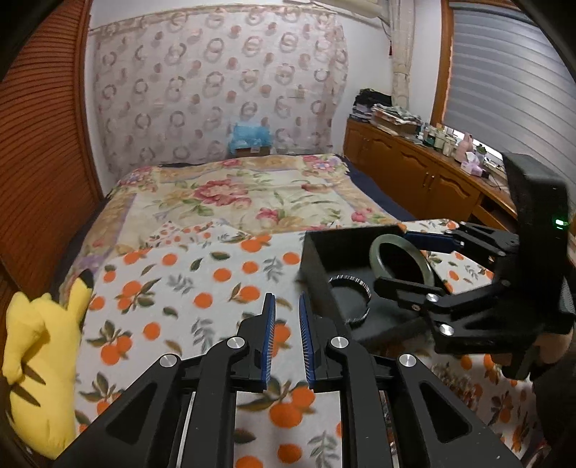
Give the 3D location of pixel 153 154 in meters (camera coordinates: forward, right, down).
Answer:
(1.596, -1.196, -0.811)

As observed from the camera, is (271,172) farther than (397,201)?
No

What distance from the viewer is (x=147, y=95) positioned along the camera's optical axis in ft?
4.079

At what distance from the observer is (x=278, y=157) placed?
51.38 inches

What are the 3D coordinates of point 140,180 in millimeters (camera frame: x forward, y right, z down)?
(979, -807, -351)

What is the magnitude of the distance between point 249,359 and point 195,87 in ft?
6.610

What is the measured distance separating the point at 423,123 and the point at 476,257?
6.572 feet

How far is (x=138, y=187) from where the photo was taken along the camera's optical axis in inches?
36.97

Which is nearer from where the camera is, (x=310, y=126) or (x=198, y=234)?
(x=198, y=234)

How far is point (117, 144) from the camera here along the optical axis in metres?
1.388

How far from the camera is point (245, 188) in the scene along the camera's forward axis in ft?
3.374

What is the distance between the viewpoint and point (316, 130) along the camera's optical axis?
1.899 meters

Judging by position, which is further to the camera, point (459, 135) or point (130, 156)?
point (130, 156)

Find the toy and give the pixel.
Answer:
(40, 360)

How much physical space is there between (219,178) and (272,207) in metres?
0.419

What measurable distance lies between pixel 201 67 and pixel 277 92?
0.714m

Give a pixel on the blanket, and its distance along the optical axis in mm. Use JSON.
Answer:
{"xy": [187, 288], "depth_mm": 230}

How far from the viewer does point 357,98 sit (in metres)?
1.763

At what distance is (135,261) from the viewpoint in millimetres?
246
